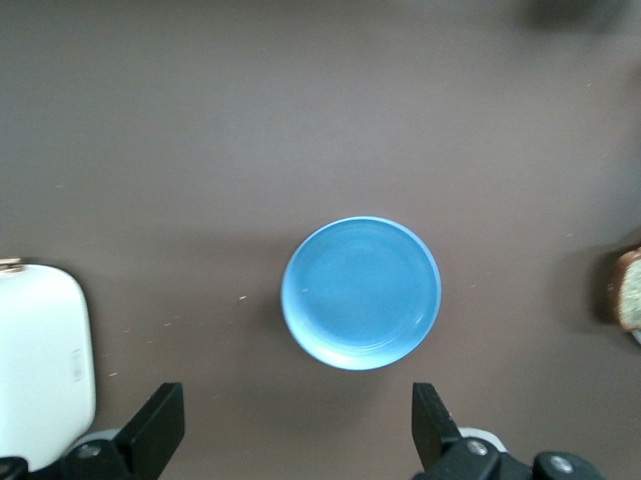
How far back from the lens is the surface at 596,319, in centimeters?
54.0 cm.
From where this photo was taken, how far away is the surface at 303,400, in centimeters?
Somewhere near 52.9 cm.
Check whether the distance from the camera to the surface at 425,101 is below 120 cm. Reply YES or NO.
YES.
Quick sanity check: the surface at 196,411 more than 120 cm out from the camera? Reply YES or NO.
NO.
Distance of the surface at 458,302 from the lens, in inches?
That's 20.6 in.
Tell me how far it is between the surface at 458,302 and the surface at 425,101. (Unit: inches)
About 10.5 in.
